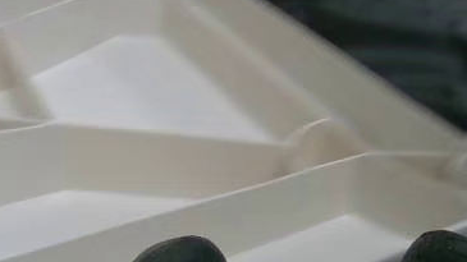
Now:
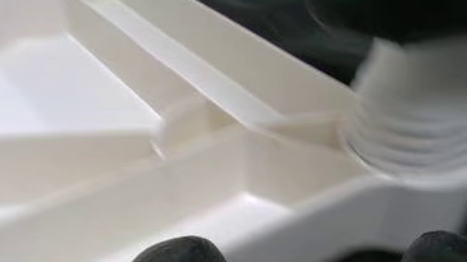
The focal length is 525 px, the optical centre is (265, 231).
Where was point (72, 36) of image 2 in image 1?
[166, 39]
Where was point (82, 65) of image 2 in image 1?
[179, 69]
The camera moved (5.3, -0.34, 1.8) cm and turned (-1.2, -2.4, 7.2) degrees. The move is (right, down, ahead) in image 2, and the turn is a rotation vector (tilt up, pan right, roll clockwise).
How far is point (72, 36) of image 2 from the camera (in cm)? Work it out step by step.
Match in image 1: (166, 39)
Lens distortion: small
Without the rotation = (166, 39) rotated by (1.2, 2.4, -7.2) degrees = (164, 41)
Shift in x = 164 − 72 = 92 px
Pixels from centre = 164 − 265 = -101 px
Depth = (focal length × move right − pixels from centre × move ahead) ÷ shift = (525 × 5.3 − (-101) × 1.8) ÷ 92 = (2782.5 − (-181.8)) ÷ 92 = 2964.3 ÷ 92 = 32.2 cm
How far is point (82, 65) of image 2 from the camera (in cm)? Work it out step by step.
Match in image 1: (179, 69)
Lens distortion: small
Without the rotation = (179, 69) rotated by (1.2, 2.4, -7.2) degrees = (181, 69)
Shift in x = 181 − 82 = 99 px
Pixels from centre = 181 − 265 = -84 px
Depth = (focal length × move right − pixels from centre × move ahead) ÷ shift = (525 × 5.3 − (-84) × 1.8) ÷ 99 = (2782.5 − (-151.2)) ÷ 99 = 2933.7 ÷ 99 = 29.6 cm
